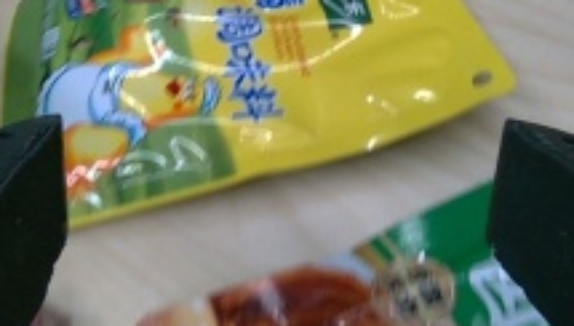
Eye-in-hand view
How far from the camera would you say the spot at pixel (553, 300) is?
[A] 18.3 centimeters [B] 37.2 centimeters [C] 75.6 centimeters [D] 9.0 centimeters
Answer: [D]
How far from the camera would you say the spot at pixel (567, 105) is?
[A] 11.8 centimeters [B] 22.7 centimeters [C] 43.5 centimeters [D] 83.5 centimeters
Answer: [B]
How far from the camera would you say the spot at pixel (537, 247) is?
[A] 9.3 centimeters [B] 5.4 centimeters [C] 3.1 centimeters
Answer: [A]
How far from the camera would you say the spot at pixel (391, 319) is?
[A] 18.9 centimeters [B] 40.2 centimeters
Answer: [A]
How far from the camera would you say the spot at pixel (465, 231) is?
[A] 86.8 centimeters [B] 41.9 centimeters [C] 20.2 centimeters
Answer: [C]
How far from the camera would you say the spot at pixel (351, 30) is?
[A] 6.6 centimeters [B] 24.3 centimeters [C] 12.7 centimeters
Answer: [B]
